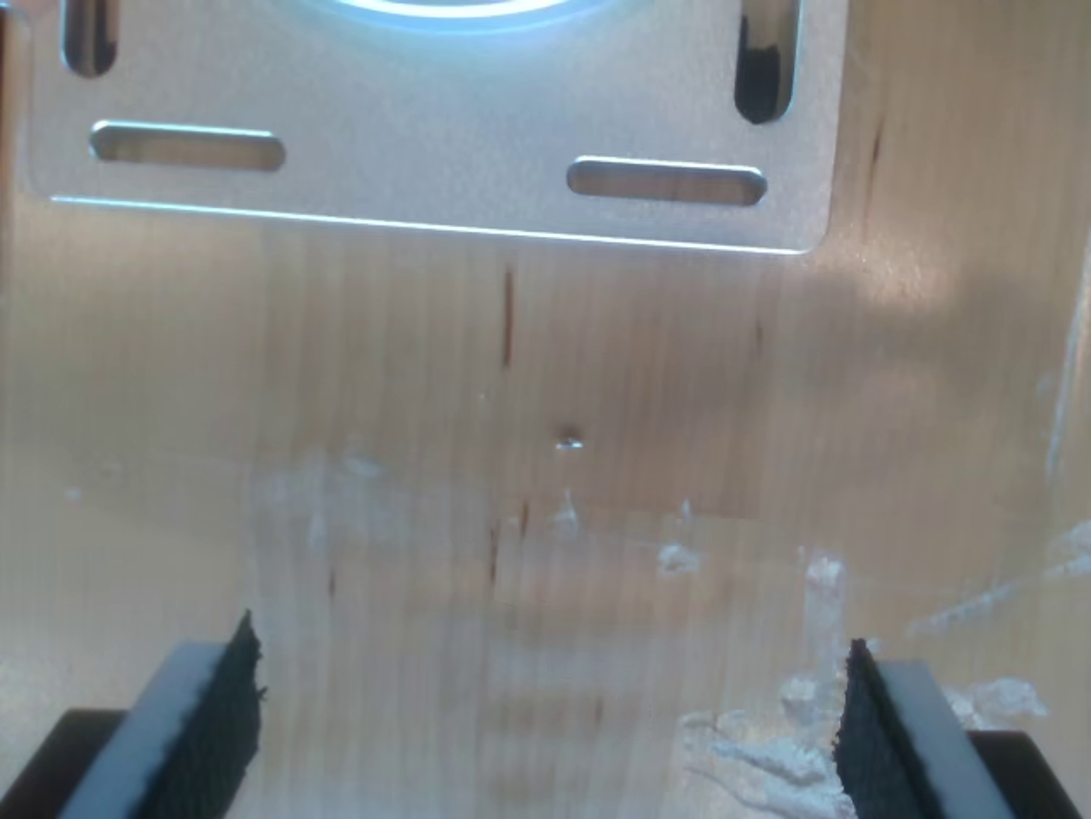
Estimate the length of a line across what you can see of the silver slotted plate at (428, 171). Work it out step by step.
Actual span ~ 12.9 cm
Edge pixels: (28, 127), (836, 127)
Span in pixels = 836 - 28 = 808 px
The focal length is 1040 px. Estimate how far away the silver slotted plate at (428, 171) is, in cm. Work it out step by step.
Depth = focal length * actual span / span in pixels = 1040 * 12.9 / 808 = 16.6 cm
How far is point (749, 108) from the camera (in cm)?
16.5
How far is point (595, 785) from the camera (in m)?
0.181
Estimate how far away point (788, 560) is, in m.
0.176
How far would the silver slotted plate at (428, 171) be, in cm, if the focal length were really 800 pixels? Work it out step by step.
Depth = focal length * actual span / span in pixels = 800 * 12.9 / 808 = 12.8 cm
